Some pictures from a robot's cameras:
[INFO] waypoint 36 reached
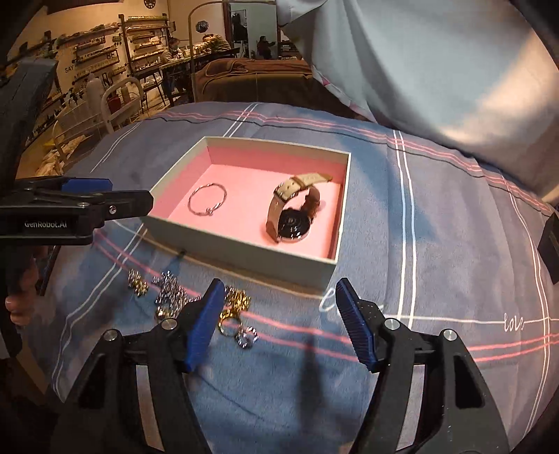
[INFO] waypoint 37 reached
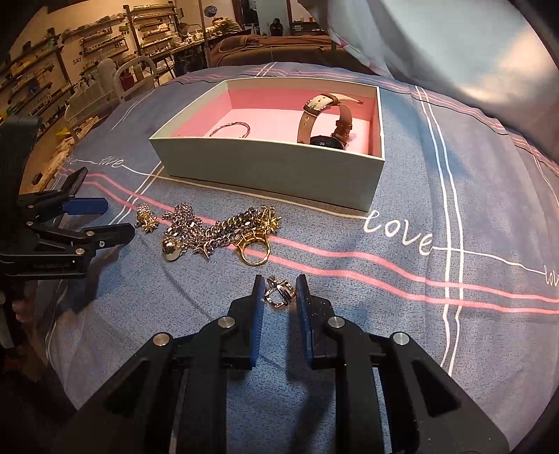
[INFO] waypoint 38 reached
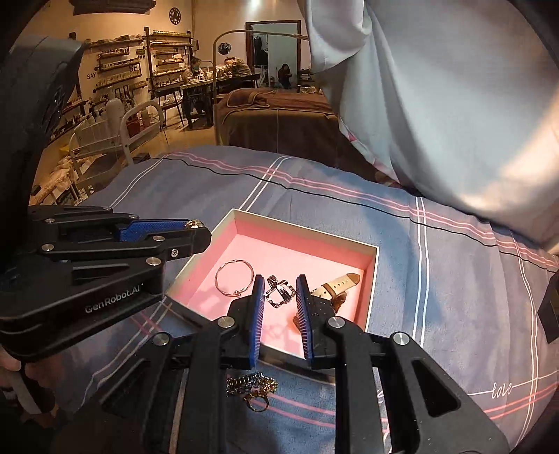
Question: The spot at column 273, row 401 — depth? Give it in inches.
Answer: ~6.2 inches

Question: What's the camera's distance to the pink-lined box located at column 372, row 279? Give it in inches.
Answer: ~8.1 inches

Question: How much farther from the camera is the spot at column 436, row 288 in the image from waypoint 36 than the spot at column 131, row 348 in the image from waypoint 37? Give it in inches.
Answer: 2.9 inches

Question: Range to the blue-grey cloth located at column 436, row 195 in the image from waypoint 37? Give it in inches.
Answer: ~6.4 inches

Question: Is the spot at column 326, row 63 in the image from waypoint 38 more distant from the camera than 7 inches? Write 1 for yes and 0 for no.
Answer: 1

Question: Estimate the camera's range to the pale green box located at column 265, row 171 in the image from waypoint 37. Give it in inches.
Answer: ~6.0 inches

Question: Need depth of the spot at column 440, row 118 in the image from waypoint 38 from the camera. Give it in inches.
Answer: ~11.4 inches

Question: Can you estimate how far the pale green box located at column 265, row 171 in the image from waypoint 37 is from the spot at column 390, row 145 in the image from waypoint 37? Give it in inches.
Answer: ~5.7 inches

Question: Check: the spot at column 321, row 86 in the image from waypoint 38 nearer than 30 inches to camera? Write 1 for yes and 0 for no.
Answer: 1

